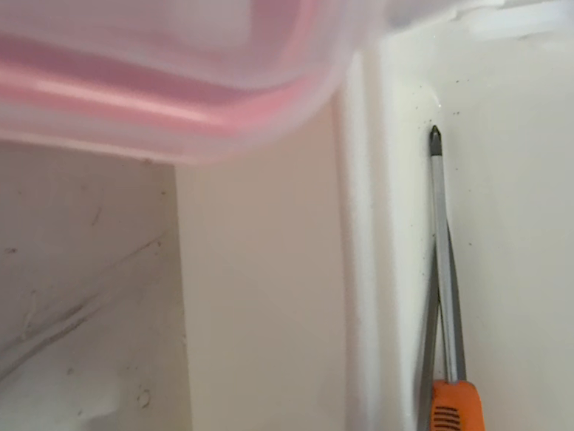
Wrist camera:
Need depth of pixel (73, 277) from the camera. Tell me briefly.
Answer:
The distance from the camera to pixel (73, 277) is 12.0cm.
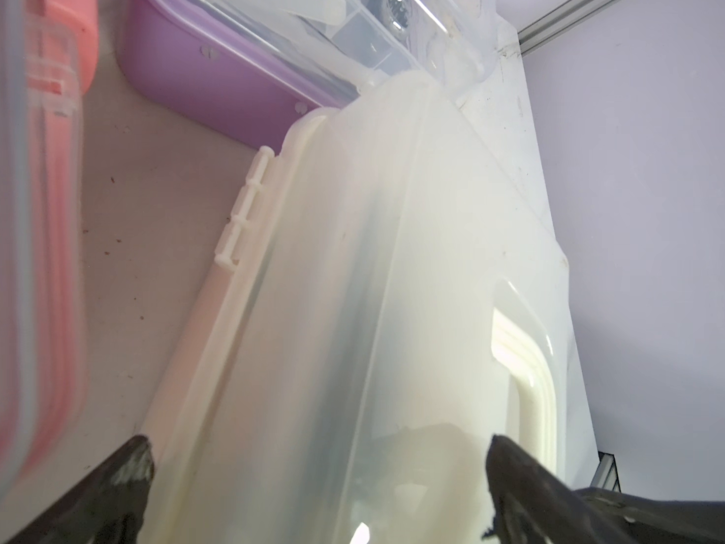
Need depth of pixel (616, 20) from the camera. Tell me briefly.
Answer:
The distance from the camera to pixel (616, 20) is 59.3cm.
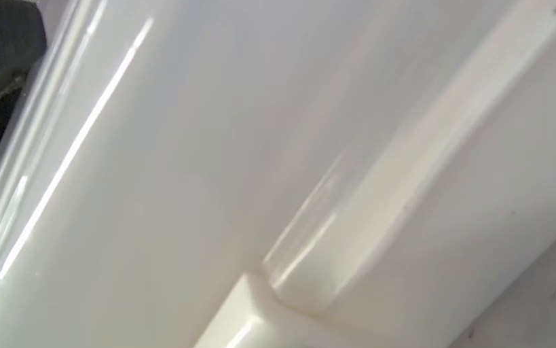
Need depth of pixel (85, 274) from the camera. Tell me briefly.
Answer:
The distance from the camera to pixel (85, 274) is 8.3cm.
